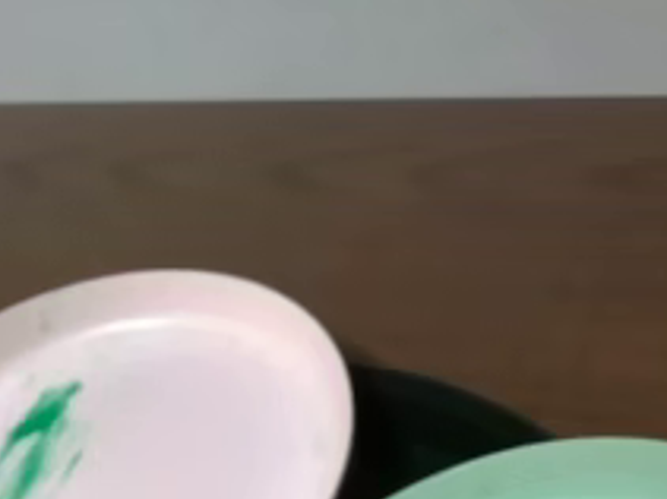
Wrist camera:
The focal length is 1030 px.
<question>I'm trying to figure out if the point at (169,127) or the point at (178,339) is closer to the camera. Which? Answer in a sentence.</question>
<answer>The nearer one is the point at (178,339).</answer>
<question>What's the distance to the point at (450,431) from the camera position? Answer in a sentence.</question>
<answer>The point at (450,431) sits about 37.8 cm away.</answer>
<question>If I'm looking through this camera, how far away is the tray @ (437,421)? Answer in a sentence.</question>
<answer>I'd estimate 38.3 cm.</answer>
<question>Camera-to-point at (399,23) range? Answer in a sentence.</question>
<answer>The camera is 61.5 cm from the point at (399,23).</answer>
<question>Given the point at (4,383) and the point at (45,45), return the one closer to the camera. Answer in a sentence.</question>
<answer>The closer one is the point at (4,383).</answer>
<question>Depth of the point at (655,285) from the viewer? Answer in a sentence.</question>
<answer>I'd say 42.3 cm.</answer>
<question>Let me check the distance from the tray @ (437,421) to the point at (655,285). Answer in a sentence.</question>
<answer>I get 11.6 cm.</answer>
<question>The point at (4,383) is how far from the point at (450,431)? Tell me briefly.</question>
<answer>Close to 16.6 cm.</answer>
